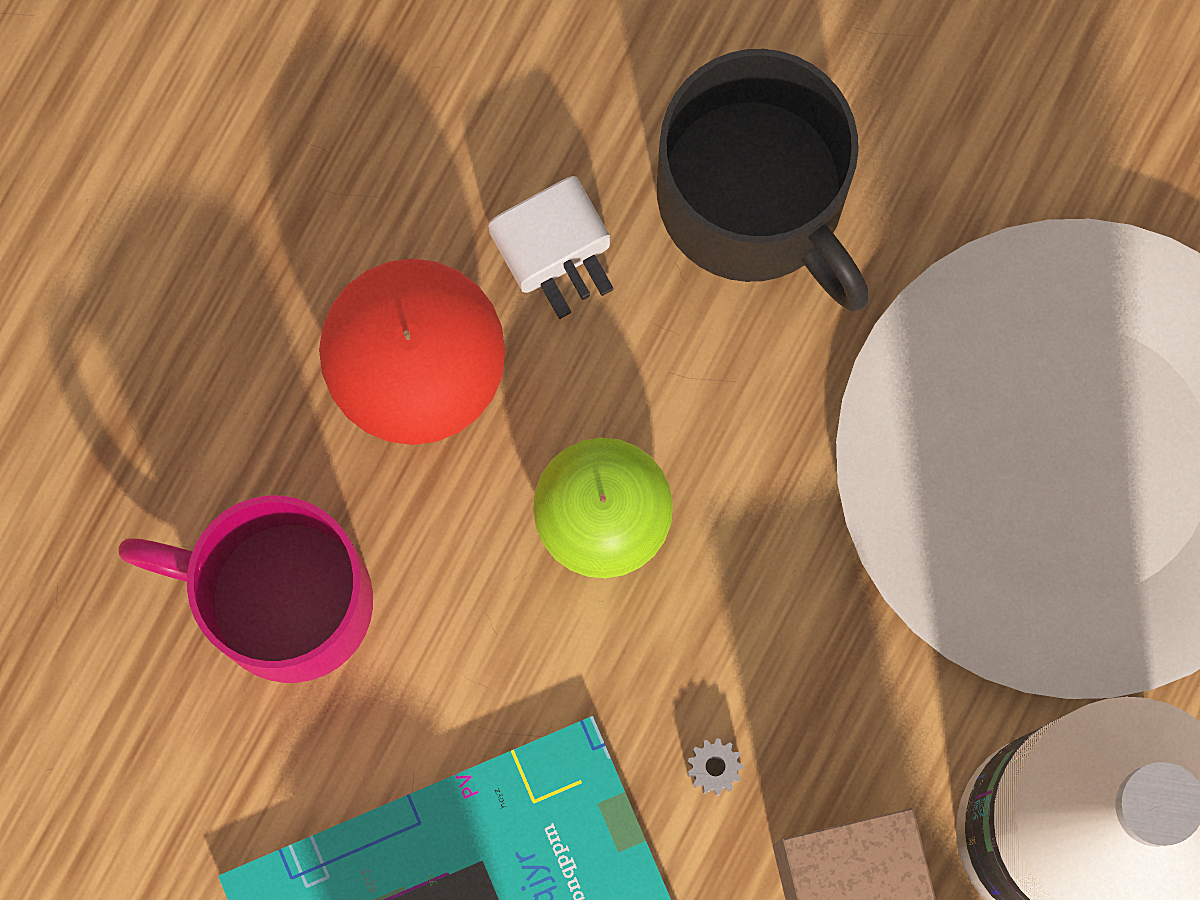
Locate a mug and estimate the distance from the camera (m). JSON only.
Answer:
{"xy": [271, 587], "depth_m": 1.590}

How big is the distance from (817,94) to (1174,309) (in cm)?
19.3

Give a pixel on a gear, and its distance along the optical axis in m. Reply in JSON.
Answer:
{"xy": [724, 758], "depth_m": 1.564}

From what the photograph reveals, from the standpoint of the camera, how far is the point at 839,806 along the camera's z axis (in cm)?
158.0

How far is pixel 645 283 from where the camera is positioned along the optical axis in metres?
1.613

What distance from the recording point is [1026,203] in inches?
63.68

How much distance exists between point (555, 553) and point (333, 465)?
0.382 feet

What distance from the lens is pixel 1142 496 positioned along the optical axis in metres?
1.595

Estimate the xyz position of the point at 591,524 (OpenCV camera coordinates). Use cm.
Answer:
(-0.4, 3.3, 154.1)

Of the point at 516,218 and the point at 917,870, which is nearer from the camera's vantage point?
the point at 917,870

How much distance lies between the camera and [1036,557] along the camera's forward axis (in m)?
1.591

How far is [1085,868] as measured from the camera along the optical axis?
132.0 cm

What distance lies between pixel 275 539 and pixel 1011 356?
34.4cm

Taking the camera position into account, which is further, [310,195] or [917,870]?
[310,195]

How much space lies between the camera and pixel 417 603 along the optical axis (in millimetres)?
1592

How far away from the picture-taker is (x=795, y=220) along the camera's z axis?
1.612m

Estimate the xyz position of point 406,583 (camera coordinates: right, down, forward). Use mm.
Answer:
(-87, 60, 1594)

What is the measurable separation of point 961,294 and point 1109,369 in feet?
0.249
